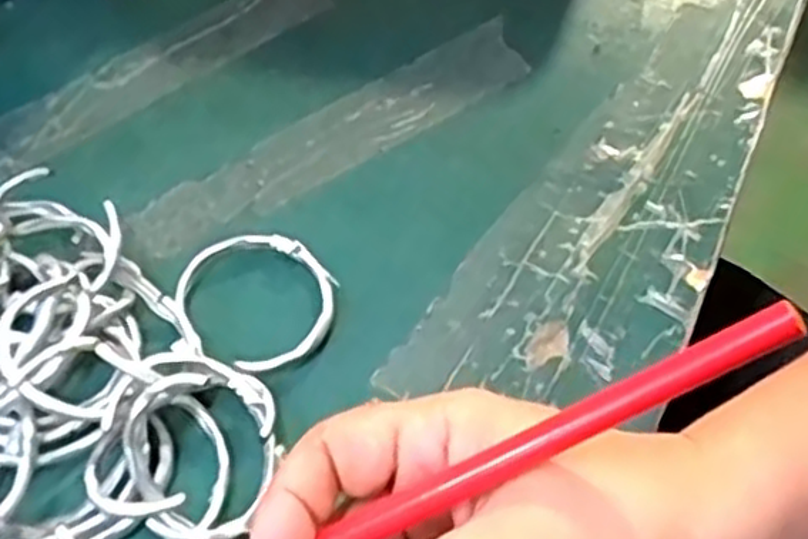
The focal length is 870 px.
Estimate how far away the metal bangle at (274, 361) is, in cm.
35.3
